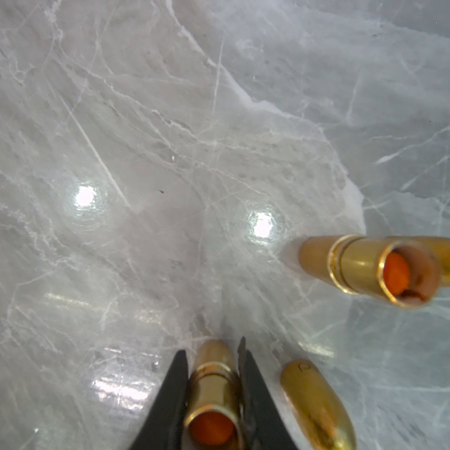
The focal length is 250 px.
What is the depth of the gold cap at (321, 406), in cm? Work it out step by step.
True size ≈ 1.8 cm
Opposite edges: (296, 420), (338, 397)
Size in the image = √((338 − 296)² + (420 − 397)²) = 48 px
Distance from the camera = focal length × true size ÷ size in the image = 250 × 1.8 ÷ 48 = 9.4 cm
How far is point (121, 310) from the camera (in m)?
0.12
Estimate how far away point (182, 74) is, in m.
0.13
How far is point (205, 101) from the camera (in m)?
0.13
